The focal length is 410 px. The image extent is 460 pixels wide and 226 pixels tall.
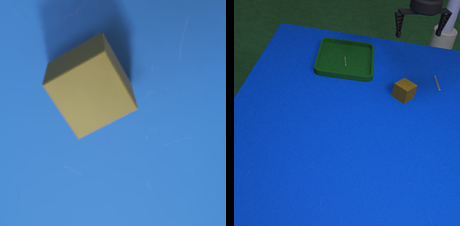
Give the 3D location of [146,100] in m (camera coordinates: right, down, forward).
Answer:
(0.025, -0.010, 0.319)

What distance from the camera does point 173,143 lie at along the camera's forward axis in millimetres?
337

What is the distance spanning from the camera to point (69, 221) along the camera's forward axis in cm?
36.4

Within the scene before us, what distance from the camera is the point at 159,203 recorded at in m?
0.362

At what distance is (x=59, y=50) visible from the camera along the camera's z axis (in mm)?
299

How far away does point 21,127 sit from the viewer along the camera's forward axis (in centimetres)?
32.3

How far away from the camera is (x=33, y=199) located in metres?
0.352

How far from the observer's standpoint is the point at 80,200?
0.356 meters

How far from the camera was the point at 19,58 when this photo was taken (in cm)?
29.9

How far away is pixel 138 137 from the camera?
33.3cm
